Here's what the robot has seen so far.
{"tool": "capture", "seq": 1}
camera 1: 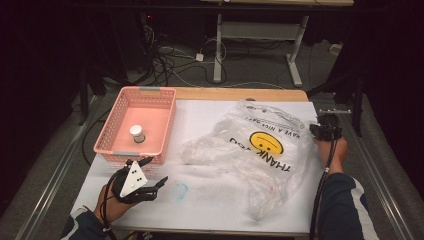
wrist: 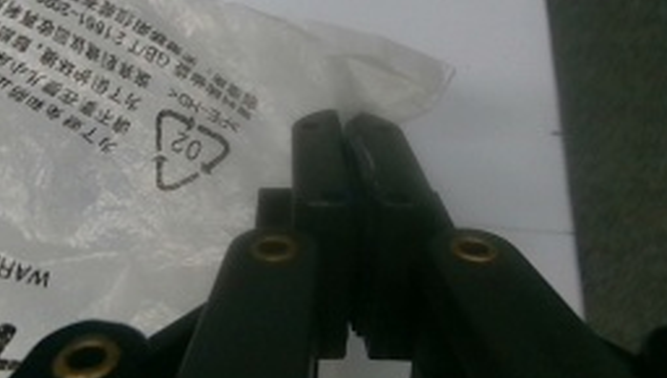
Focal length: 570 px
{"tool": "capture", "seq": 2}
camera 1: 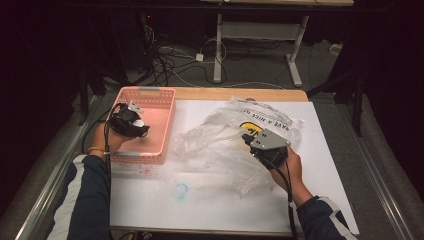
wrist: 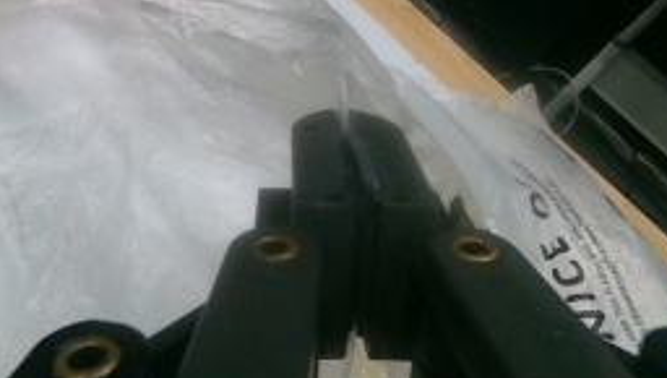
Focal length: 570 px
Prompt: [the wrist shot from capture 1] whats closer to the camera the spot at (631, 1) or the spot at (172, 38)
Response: the spot at (172, 38)

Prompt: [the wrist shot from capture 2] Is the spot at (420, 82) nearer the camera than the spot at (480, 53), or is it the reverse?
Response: the spot at (420, 82)

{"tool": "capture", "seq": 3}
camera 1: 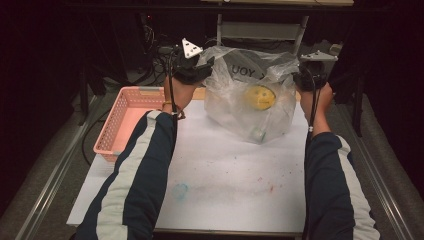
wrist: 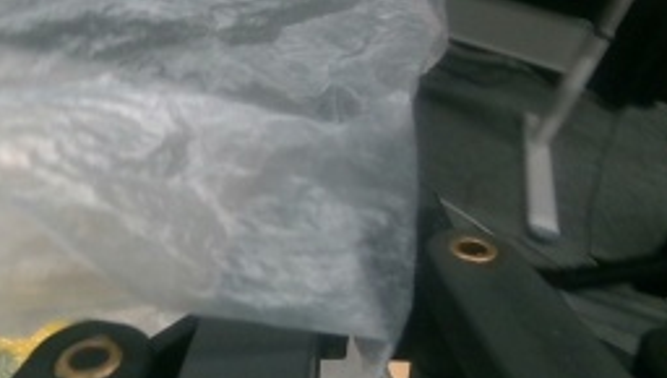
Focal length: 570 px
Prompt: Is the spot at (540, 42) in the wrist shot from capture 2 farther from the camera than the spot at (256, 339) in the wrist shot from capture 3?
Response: yes

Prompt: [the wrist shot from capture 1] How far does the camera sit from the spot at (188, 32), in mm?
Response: about 143 mm

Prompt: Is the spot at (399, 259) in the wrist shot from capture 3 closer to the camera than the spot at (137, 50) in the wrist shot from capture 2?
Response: yes

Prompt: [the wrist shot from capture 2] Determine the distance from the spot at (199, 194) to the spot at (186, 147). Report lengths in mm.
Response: about 27 mm

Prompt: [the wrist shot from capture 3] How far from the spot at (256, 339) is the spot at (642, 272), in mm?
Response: about 1353 mm

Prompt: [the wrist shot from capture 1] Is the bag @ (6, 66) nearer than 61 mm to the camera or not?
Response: no

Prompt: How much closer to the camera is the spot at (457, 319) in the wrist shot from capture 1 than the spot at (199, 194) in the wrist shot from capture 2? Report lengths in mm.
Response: 190 mm

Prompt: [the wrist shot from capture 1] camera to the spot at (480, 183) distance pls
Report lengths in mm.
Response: about 140 mm

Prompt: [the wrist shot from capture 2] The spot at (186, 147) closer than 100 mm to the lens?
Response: no

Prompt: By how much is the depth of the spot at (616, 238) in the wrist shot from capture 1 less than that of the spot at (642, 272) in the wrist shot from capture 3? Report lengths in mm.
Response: 220 mm

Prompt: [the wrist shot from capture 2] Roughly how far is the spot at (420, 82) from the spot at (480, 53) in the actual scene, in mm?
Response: about 1487 mm

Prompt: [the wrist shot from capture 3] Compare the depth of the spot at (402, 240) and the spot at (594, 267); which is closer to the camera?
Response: the spot at (402, 240)

